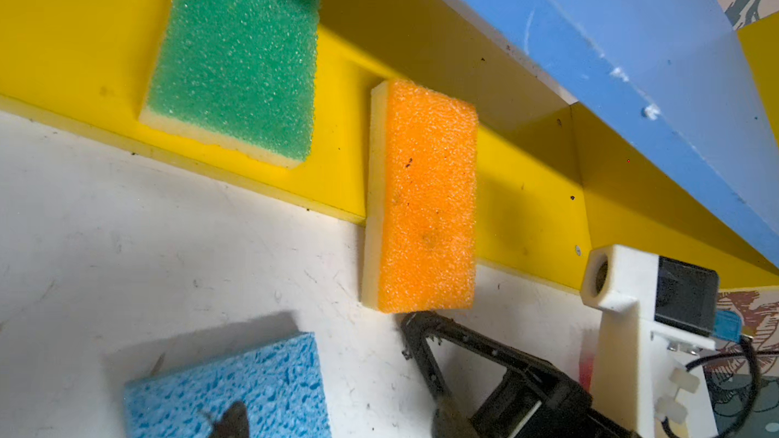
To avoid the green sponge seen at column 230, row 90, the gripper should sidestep right.
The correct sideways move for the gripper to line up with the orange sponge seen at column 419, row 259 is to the right.
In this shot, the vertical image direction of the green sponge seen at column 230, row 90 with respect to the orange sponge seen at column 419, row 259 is up.
